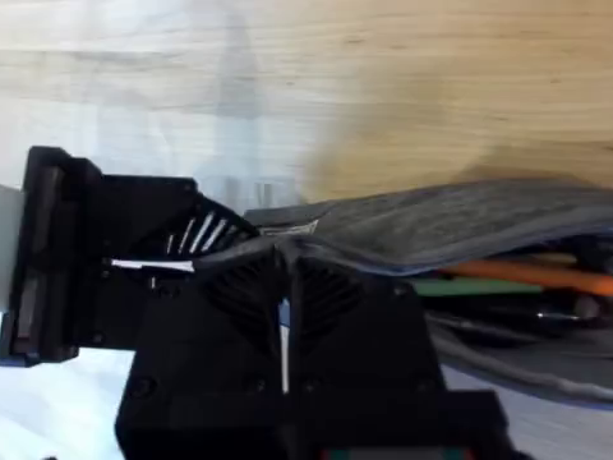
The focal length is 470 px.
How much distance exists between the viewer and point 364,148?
12.15 inches

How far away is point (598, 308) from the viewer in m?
0.238

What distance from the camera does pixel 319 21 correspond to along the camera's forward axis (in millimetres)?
321

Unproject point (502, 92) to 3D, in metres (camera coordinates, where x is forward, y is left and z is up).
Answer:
(0.277, -0.113, 0.080)

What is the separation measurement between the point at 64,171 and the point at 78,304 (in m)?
0.063

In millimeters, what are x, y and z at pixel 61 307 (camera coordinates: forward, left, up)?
(206, 111, -35)

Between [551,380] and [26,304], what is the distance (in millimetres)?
244

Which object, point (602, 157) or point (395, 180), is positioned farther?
point (395, 180)

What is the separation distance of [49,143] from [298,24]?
26.3 cm

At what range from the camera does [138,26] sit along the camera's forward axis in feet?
1.258

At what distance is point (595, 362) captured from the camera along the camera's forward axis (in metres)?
0.231

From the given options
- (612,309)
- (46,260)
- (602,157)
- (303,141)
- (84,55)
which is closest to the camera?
(46,260)

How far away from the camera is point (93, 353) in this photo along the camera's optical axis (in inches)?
15.98

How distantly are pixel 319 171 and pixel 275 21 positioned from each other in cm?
11.6

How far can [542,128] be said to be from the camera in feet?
0.884

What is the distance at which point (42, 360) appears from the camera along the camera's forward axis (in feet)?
0.657

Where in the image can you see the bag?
[492, 217]

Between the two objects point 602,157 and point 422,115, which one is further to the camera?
point 422,115
